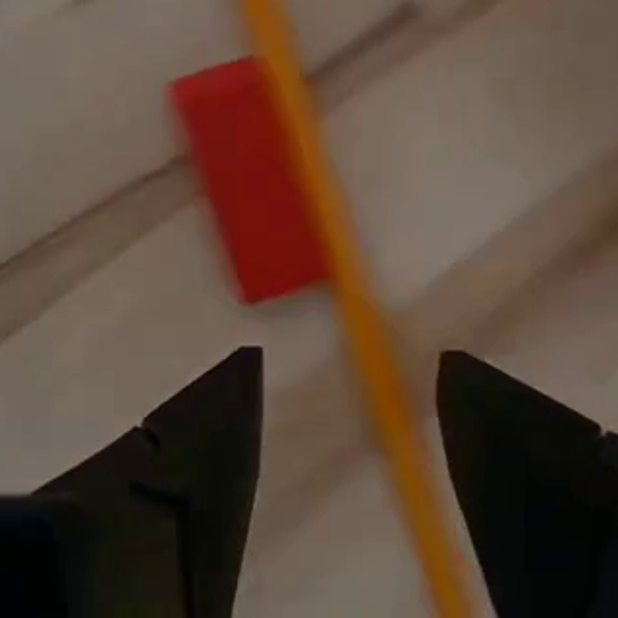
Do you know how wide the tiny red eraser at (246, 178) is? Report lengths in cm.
It measures about 1.8 centimetres.

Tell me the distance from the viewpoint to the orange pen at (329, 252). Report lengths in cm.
Its depth is about 13.4 centimetres.

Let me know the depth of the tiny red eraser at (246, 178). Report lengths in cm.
13.2 centimetres or so.

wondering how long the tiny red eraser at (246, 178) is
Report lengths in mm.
Roughly 50 millimetres at its longest.

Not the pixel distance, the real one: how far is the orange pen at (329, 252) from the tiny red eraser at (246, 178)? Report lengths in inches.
Around 0.9 inches, point to point.

